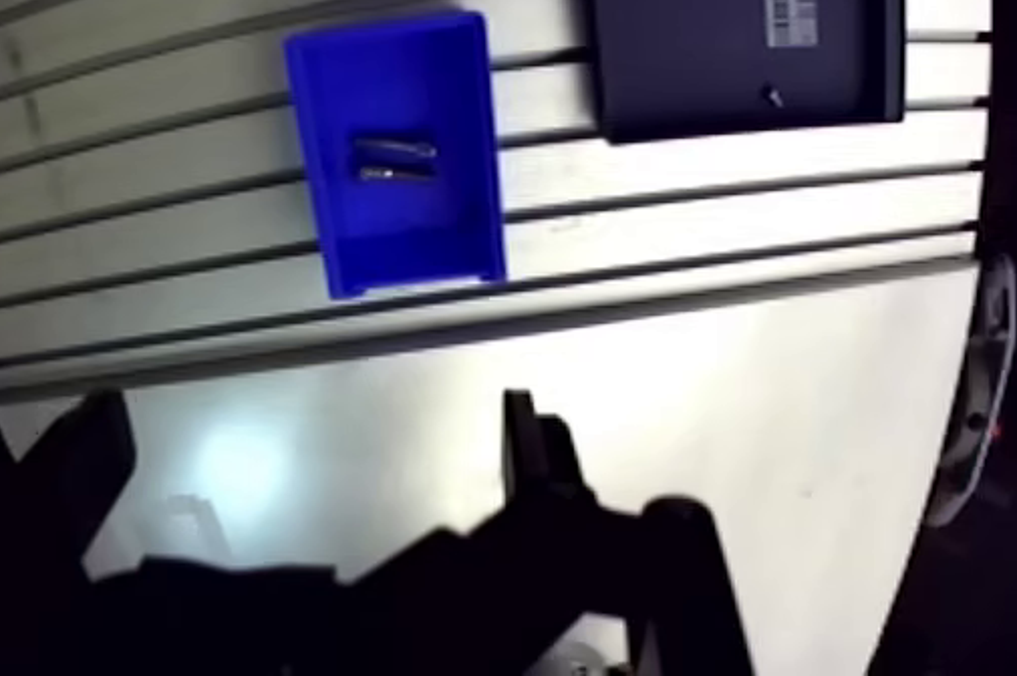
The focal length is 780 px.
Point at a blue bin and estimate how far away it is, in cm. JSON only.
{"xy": [389, 77], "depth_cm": 44.5}
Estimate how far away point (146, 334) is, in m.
0.53
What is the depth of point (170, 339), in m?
0.53
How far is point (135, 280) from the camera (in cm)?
51.1
